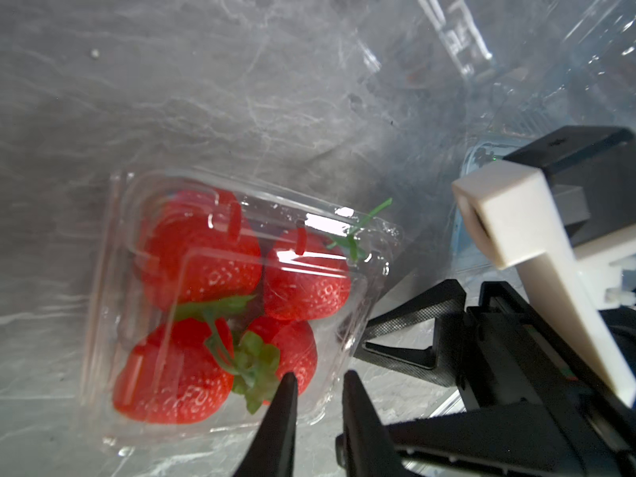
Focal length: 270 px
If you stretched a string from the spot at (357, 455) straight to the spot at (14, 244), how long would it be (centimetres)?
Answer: 12.3 centimetres
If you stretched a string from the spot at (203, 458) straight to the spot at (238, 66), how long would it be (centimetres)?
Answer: 19.1 centimetres
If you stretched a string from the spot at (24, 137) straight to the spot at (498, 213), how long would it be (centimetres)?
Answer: 15.3 centimetres
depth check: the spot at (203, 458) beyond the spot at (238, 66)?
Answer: Yes
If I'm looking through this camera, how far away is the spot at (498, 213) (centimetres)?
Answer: 9.0 centimetres
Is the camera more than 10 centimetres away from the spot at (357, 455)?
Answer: No
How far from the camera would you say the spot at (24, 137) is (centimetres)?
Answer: 8.3 centimetres
